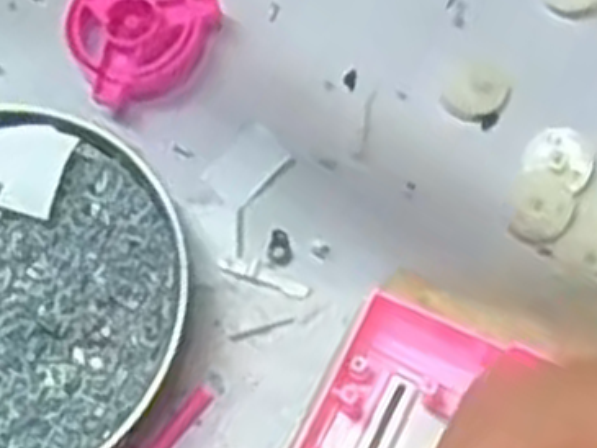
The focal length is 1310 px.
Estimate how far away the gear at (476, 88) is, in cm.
45.6
